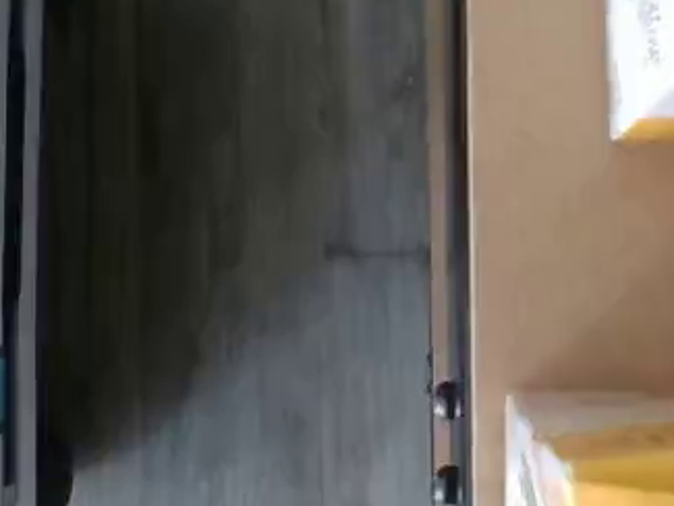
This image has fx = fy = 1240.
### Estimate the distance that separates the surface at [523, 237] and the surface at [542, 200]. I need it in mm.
Roughly 9 mm

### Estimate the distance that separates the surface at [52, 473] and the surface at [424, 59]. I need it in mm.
Roughly 420 mm

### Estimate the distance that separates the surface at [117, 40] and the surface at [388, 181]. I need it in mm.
Roughly 243 mm

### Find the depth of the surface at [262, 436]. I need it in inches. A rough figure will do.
Roughly 39 in

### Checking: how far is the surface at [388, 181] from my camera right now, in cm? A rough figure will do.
Roughly 99 cm

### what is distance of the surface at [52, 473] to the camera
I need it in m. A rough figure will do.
Roughly 0.84 m

